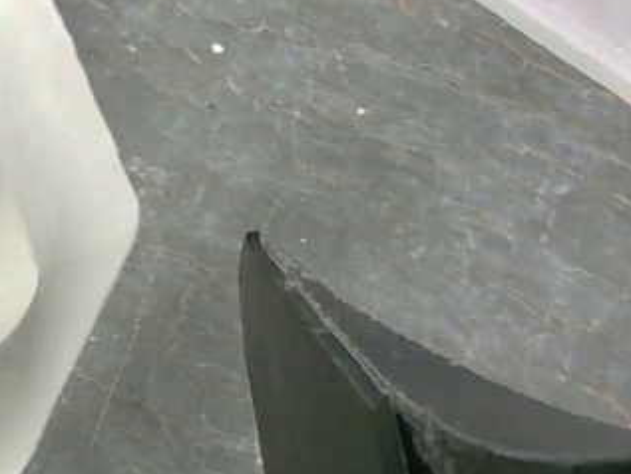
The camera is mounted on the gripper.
measured distance the point at (170,12) to the point at (225,200) (centimeters)	13.5
measured distance the point at (245,46) to the point at (136,357) (centimeters)	21.2
measured distance the point at (154,441) to the point at (26,186) (centimeters)	32.2
the point at (225,200) observed depth (centimeters)	51.0
the point at (26,186)/the point at (245,46) farther from lens	point at (245,46)
the point at (470,170) camera depth (centimeters)	55.9
farther object (the point at (136,357) | the point at (170,12))	point at (170,12)
the point at (154,441) camera range (centimeters)	45.3
